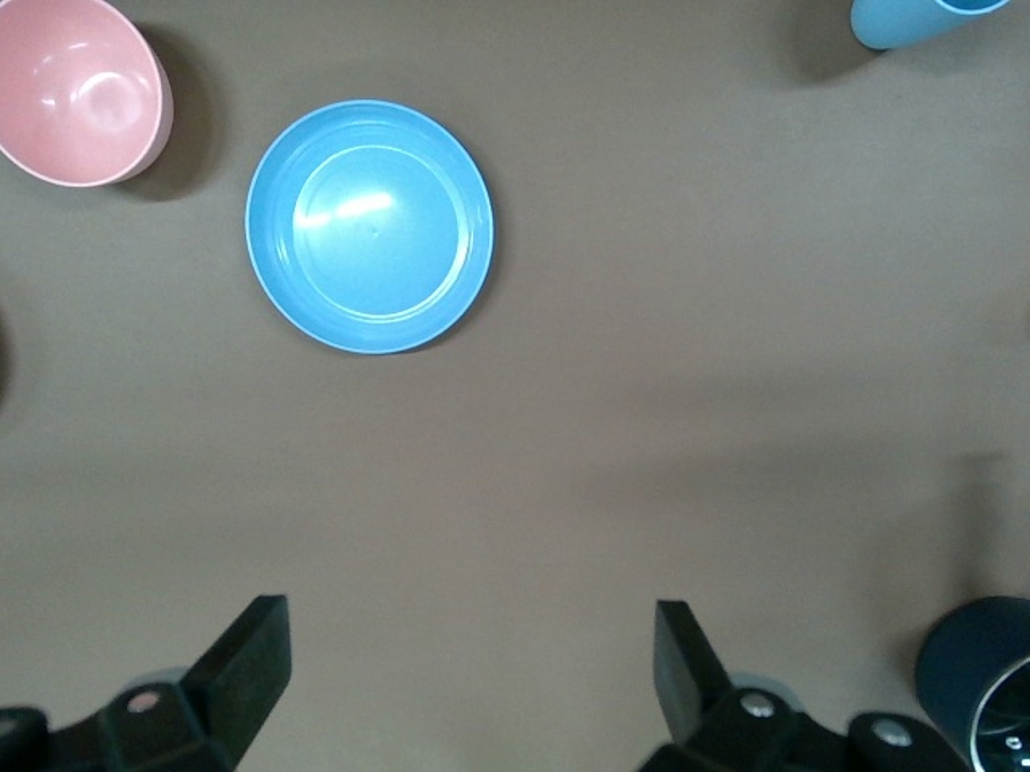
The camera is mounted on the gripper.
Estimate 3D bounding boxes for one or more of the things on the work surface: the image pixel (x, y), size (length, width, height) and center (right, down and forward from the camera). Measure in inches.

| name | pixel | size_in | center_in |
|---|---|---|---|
| blue plate | [370, 227] | [7.7, 7.6, 0.7] | [-4.6, -5.0, 20.2] |

